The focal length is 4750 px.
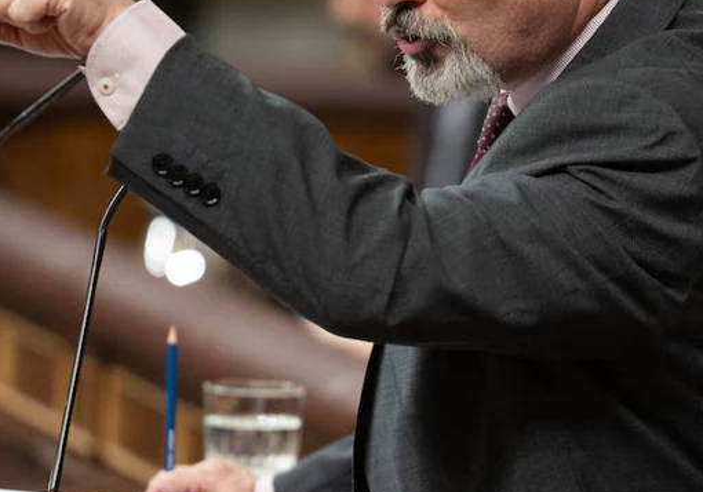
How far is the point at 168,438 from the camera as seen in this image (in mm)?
4228

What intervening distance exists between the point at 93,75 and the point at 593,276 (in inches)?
13.8

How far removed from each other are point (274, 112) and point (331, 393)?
2.03m

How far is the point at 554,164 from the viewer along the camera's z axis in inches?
123

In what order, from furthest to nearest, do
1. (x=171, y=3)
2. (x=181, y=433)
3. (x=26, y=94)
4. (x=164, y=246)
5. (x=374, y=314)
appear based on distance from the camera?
(x=171, y=3) > (x=26, y=94) > (x=164, y=246) > (x=181, y=433) > (x=374, y=314)

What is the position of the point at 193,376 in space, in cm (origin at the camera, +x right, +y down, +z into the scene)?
(-19, 16, 564)

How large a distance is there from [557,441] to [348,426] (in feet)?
5.54

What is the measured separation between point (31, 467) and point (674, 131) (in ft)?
12.7

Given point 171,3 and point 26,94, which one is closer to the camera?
point 26,94

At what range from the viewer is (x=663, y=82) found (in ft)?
10.5

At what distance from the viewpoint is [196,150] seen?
3033mm

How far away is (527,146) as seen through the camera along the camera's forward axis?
3.20 meters

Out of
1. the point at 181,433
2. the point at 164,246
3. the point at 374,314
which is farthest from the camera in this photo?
the point at 164,246

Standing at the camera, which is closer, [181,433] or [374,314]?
[374,314]

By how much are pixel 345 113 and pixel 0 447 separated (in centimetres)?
491

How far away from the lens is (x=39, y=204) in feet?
39.2

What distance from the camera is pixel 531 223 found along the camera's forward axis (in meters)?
3.03

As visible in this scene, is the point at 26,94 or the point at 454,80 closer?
the point at 454,80

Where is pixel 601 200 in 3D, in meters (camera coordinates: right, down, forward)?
(0.16, -0.03, 3.07)

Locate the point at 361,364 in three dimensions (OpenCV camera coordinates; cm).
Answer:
(1, 13, 536)

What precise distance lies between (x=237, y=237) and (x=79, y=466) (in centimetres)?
182

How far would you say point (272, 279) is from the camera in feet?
9.89

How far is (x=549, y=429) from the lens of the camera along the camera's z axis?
3267 millimetres
